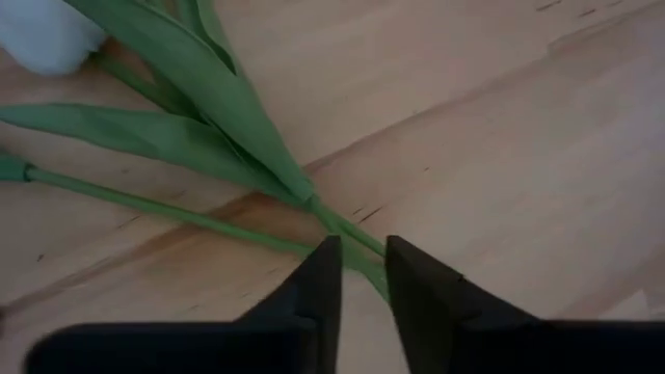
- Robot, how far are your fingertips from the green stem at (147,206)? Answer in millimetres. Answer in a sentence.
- From the end effector fingertips to the green stem at (147,206) it is 87 millimeters.
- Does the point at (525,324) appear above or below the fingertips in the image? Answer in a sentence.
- The point at (525,324) appears below the fingertips in the image.
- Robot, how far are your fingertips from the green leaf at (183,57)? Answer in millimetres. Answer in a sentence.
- From the end effector fingertips to the green leaf at (183,57) it is 84 millimeters.
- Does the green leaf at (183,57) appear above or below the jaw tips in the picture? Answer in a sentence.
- In the picture, the green leaf at (183,57) is above the jaw tips.
